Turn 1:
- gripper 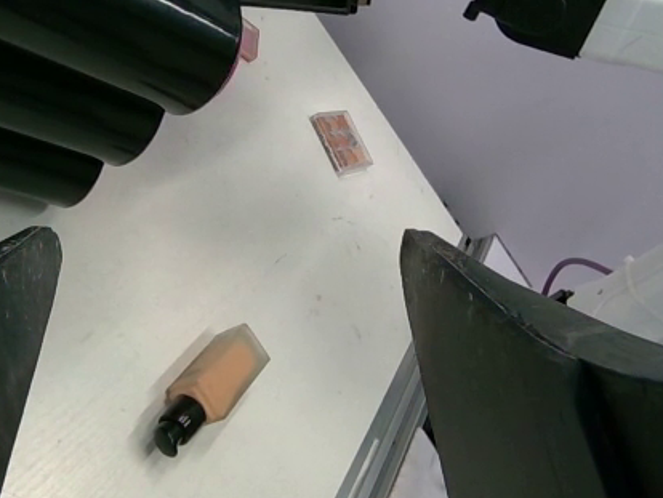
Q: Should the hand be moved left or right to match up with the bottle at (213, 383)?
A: Left
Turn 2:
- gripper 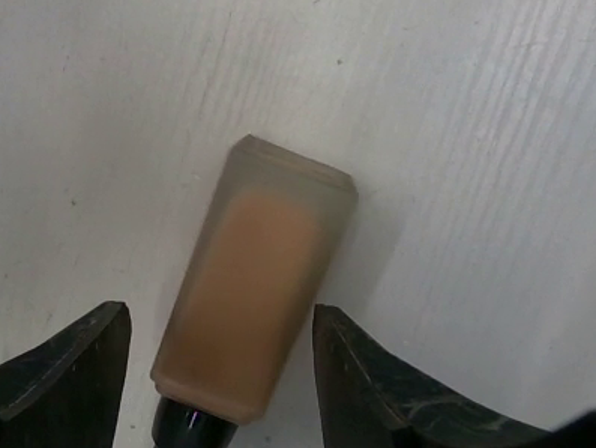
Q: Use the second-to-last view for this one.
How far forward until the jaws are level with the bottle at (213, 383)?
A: Roughly 0.064 metres
